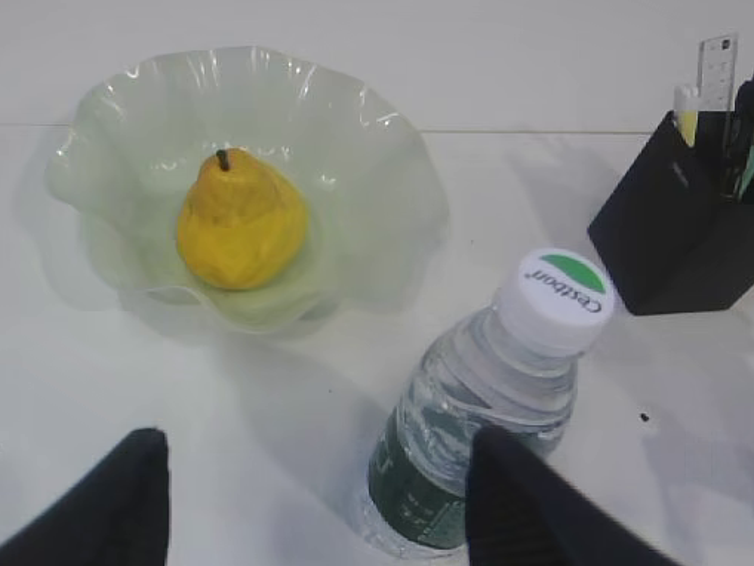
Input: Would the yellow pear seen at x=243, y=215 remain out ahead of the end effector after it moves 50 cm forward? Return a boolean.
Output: false
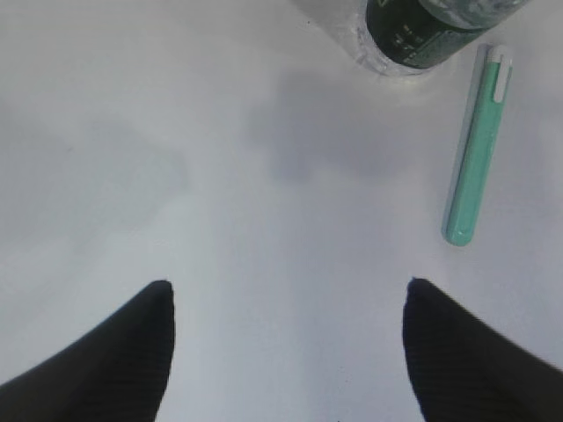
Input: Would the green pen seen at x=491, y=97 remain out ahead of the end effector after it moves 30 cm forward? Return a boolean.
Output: false
